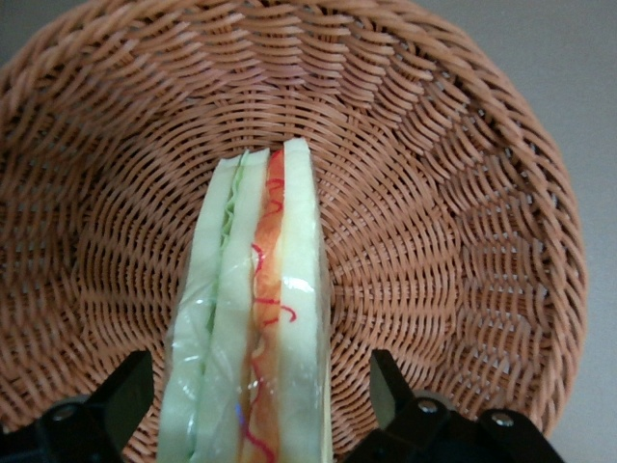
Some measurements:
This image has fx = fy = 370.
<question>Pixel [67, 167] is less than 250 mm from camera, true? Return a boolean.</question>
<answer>True</answer>
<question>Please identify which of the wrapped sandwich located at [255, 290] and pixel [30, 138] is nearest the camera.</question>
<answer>The wrapped sandwich located at [255, 290]</answer>
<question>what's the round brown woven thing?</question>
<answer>a wicker basket</answer>
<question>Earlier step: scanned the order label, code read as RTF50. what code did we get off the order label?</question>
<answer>The order label code was RTF50.</answer>
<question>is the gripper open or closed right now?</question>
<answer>open</answer>
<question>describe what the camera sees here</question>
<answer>A plastic-wrapped sandwich, apparently a toy, lies in a brown wicker basket on a grey surface, with two black gripper fingers at the bottom of the view.</answer>
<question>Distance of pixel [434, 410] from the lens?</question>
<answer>105 mm</answer>
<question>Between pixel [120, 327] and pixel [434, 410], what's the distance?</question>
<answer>178 mm</answer>
